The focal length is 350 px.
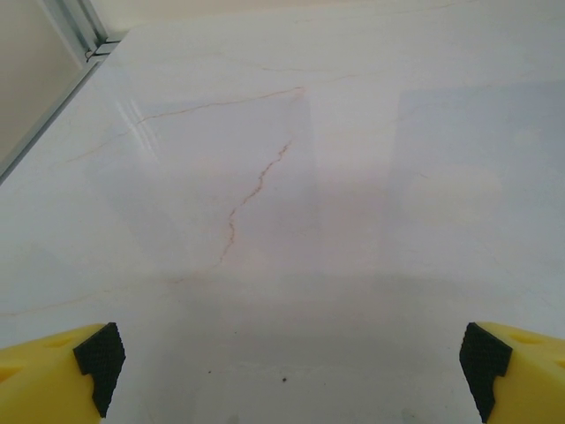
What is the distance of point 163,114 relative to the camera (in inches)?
10.87

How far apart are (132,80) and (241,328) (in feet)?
0.873

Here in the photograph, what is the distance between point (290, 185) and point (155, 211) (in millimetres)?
83

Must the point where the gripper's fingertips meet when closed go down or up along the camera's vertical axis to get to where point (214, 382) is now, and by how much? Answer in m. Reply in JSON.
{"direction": "down", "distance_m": 0.036}

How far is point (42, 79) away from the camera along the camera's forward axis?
38.4cm

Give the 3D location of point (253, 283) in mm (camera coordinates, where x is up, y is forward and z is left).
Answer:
(-35, 170, 14)

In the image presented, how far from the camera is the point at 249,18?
37.3 centimetres

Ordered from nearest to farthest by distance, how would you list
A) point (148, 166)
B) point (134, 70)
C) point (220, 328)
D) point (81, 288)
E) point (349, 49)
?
point (220, 328)
point (81, 288)
point (148, 166)
point (349, 49)
point (134, 70)

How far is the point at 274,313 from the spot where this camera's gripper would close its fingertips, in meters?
0.067

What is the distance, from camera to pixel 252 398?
0.138 meters

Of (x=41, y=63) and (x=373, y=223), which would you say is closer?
(x=373, y=223)

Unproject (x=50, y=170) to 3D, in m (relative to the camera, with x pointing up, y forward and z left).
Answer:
(0.029, 0.250, 0.169)

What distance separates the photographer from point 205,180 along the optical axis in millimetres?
221

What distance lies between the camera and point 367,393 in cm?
13.4

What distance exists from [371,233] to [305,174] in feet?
0.188

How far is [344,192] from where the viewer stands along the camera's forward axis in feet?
0.655

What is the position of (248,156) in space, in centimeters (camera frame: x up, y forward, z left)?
(3.6, 23.0, 2.3)

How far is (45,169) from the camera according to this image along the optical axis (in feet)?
0.826

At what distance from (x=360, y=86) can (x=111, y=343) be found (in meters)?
0.241

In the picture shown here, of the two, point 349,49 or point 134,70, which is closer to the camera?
point 349,49

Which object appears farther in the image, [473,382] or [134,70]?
[134,70]

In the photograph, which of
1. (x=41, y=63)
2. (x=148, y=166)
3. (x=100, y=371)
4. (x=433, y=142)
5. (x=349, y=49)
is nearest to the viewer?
(x=100, y=371)

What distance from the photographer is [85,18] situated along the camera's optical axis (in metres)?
0.417

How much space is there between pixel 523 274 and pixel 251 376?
5.08 inches

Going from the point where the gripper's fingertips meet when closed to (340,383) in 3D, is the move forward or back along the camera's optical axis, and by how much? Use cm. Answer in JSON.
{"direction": "forward", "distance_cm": 4.4}

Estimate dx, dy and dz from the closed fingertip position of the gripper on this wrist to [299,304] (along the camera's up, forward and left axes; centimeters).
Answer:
(-0.8, 6.7, -0.6)
